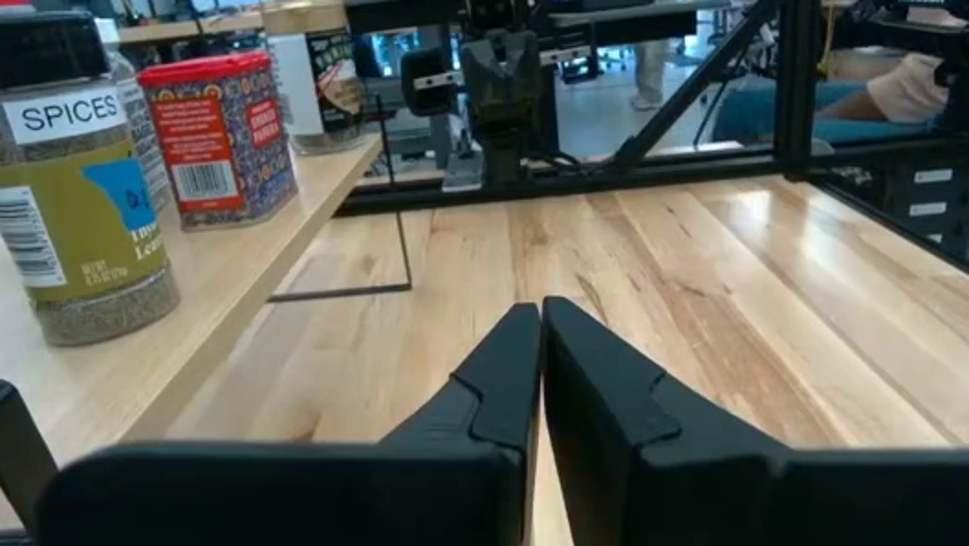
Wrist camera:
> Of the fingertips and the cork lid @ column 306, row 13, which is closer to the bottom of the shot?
the fingertips
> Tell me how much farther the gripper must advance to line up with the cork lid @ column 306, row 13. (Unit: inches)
about 14.1 inches
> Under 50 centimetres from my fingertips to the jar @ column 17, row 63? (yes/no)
yes
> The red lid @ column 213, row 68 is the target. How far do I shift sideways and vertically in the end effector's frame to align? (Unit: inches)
5.7 inches to the left, then 1.1 inches up
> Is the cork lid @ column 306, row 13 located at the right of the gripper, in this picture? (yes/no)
no
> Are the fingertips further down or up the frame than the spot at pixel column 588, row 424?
up
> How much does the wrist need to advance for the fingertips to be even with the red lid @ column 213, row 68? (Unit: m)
about 0.197 metres
